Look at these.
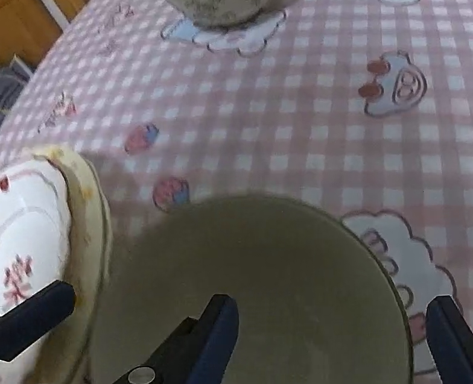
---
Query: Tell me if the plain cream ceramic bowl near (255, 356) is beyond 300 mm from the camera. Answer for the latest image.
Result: No.
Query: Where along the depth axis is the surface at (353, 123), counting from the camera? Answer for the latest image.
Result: Depth: 235 mm.
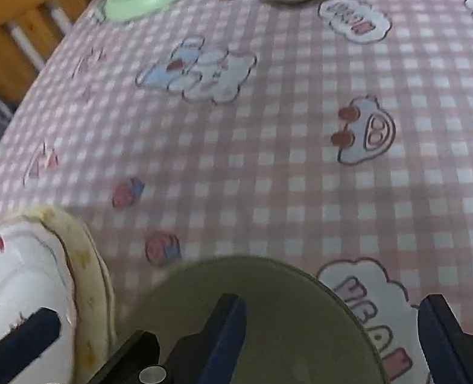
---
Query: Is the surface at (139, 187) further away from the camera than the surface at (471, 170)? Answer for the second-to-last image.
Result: Yes.
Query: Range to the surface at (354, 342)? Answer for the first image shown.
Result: About 126 mm from the camera.
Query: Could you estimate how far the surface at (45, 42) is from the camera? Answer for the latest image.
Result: Close to 740 mm.
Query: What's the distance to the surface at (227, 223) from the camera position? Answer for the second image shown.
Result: Roughly 263 mm from the viewpoint.
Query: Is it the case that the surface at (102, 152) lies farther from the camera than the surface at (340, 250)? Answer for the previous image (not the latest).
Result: Yes.
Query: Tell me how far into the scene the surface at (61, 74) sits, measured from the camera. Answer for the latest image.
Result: Somewhere near 457 mm.
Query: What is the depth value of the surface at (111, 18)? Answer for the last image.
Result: The depth is 494 mm.
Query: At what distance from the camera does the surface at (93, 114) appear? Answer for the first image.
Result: I'd estimate 339 mm.
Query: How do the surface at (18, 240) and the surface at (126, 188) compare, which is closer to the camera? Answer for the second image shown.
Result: The surface at (18, 240), by the look of it.
